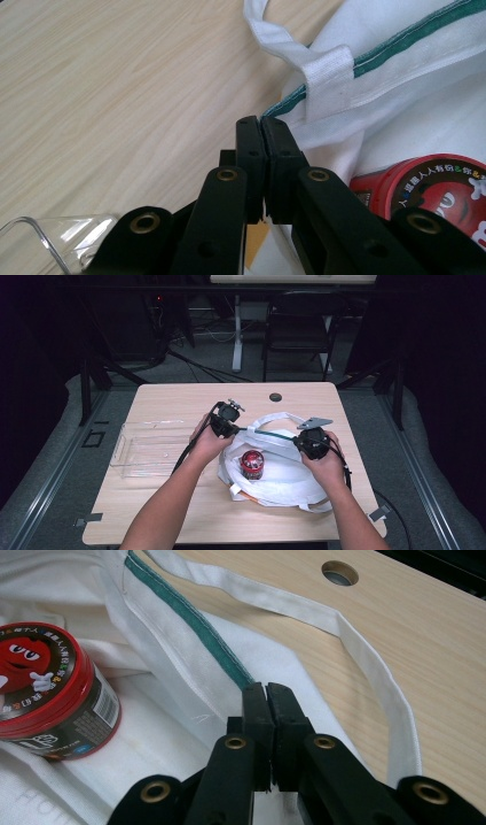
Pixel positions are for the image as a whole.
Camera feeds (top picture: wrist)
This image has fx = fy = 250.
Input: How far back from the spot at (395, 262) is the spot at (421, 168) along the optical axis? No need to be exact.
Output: 3 inches
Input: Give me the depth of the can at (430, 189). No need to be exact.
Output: 5 inches
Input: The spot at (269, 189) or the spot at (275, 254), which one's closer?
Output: the spot at (269, 189)
